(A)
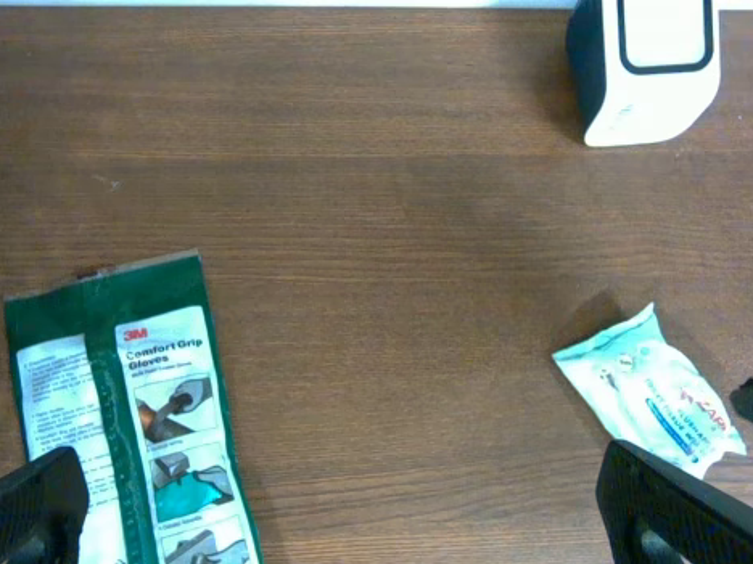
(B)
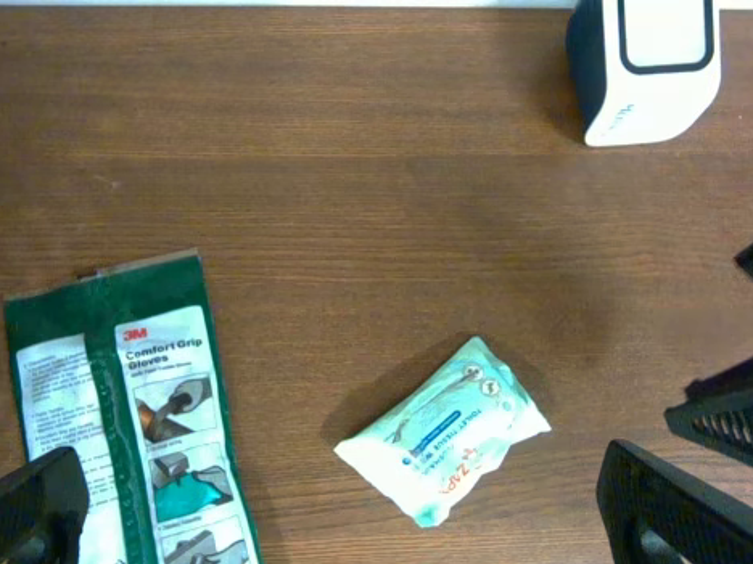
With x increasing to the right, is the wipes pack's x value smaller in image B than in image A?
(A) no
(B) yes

(B)

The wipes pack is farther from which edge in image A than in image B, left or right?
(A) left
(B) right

(A)

